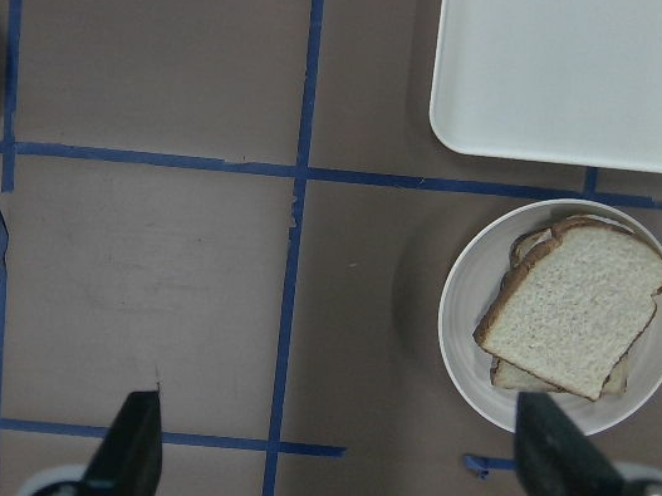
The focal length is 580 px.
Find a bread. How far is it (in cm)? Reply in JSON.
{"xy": [574, 304], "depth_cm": 45.3}
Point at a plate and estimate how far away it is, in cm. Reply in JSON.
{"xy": [481, 264], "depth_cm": 48.2}
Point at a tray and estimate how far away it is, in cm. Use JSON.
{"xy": [563, 47], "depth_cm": 47.1}
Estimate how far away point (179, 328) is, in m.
0.49
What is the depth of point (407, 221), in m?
0.48
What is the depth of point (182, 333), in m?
0.49
